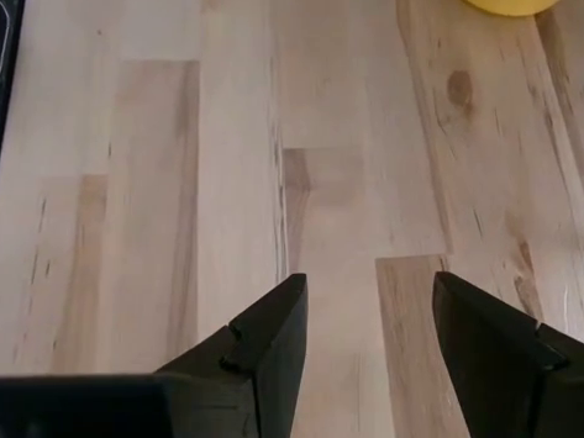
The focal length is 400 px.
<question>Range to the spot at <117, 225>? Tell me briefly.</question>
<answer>In this image, the depth of the spot at <117, 225> is roughly 20.9 centimetres.</answer>
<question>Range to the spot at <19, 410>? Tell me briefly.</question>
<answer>In this image, the depth of the spot at <19, 410> is roughly 3.9 centimetres.</answer>
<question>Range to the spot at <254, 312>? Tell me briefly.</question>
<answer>In this image, the depth of the spot at <254, 312> is roughly 8.2 centimetres.</answer>
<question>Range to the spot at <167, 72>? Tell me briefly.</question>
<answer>In this image, the depth of the spot at <167, 72> is roughly 23.8 centimetres.</answer>
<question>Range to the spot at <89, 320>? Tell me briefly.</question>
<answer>In this image, the depth of the spot at <89, 320> is roughly 19.5 centimetres.</answer>
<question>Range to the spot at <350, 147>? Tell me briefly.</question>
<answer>In this image, the depth of the spot at <350, 147> is roughly 22.5 centimetres.</answer>
